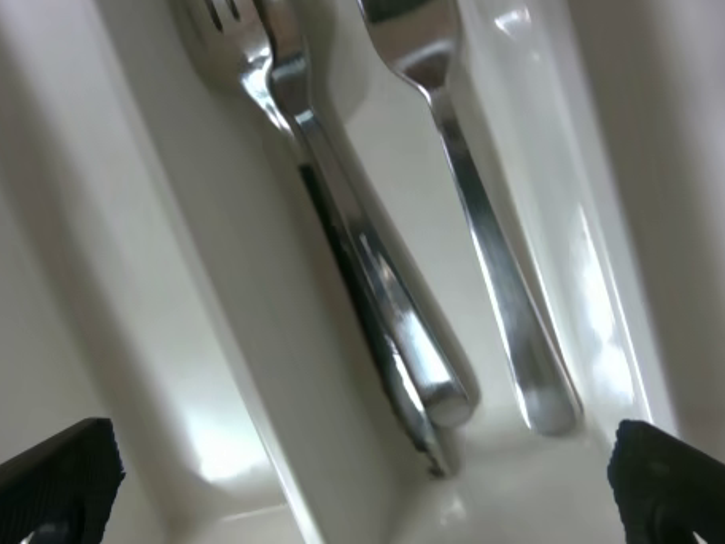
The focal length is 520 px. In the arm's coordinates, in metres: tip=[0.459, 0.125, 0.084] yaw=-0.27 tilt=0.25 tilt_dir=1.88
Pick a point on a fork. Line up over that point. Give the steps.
Fork: at (404, 2)
Going straight down, the gripper lands at: (396, 299)
Offset right in the image ≈ 0.002 m
Offset up in the image ≈ 0.095 m
Image right, in the arm's axes = (cos(yaw), sin(yaw)) = (cos(-0.27), sin(-0.27)) = (0.964, -0.267)
Image up, in the arm's axes = (-sin(yaw), cos(yaw)) = (0.267, 0.964)
Move = offset right × image right + offset up × image up = 0.002 × (0.964, -0.267) + 0.095 × (0.267, 0.964) = (0.027, 0.091) m
New position = tip + move = (0.459, 0.125) + (0.027, 0.091) = (0.486, 0.216) m
Distance to move = √(0.027² + 0.091²) = 0.095 m
Lined up before moving (within 0.02 m)? 0.095 ≥ 0.02, so no
